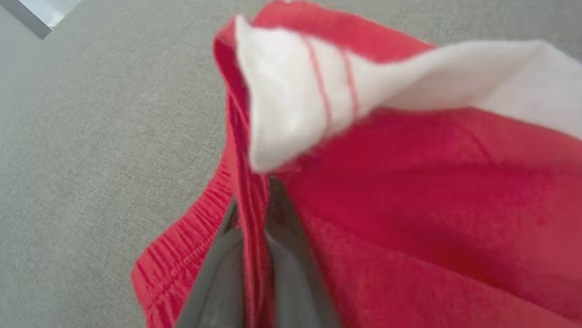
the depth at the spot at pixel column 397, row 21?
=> Approximately 0.209 m.
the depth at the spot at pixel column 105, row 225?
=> Approximately 0.208 m.
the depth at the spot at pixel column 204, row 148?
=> Approximately 0.206 m.
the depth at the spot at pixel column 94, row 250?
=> Approximately 0.201 m.
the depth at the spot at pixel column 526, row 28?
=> Approximately 0.174 m.
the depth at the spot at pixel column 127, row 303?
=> Approximately 0.173 m.
